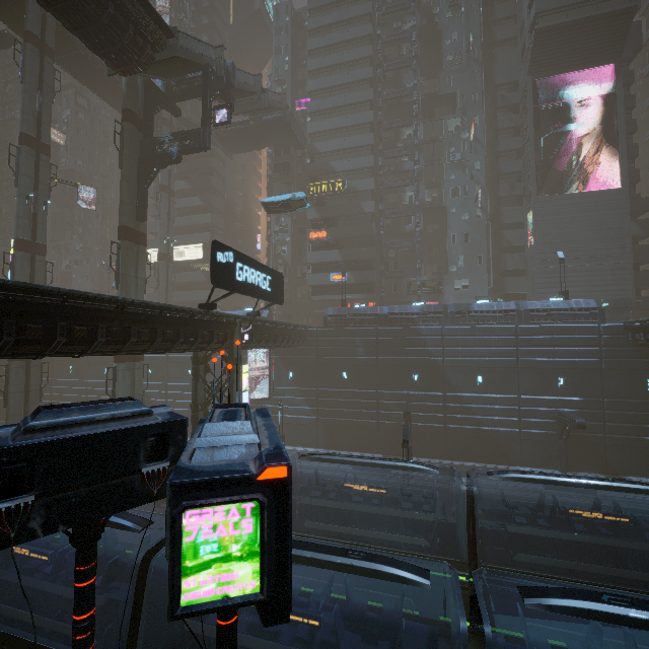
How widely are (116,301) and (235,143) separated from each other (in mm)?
41203

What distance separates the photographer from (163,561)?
9.12 metres

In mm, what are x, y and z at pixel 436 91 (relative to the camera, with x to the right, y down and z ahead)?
(14881, -30906, 43094)

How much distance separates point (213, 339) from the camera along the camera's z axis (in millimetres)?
17562

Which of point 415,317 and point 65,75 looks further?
point 65,75

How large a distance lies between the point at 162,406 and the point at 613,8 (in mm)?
55844

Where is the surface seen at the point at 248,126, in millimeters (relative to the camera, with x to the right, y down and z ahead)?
(-9800, -25717, 42094)

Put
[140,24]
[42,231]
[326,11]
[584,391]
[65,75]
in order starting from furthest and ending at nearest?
[65,75] → [326,11] → [42,231] → [584,391] → [140,24]

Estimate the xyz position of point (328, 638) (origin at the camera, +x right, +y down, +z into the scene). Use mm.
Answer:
(90, 7957, 8227)

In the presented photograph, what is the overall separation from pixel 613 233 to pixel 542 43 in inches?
905

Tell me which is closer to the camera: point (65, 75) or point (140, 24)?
point (140, 24)

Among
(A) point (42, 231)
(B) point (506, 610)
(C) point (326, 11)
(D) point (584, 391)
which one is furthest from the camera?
(C) point (326, 11)

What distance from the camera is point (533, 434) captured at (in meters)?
27.1

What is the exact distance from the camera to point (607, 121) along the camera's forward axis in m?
38.9

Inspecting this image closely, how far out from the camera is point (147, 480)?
5078 mm

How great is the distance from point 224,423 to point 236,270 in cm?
1275

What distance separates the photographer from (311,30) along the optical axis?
4550 centimetres

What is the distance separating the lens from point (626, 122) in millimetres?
38438

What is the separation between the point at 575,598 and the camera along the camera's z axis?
22.5ft

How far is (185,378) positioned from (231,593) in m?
37.1

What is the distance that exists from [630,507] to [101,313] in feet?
102

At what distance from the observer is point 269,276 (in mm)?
19016
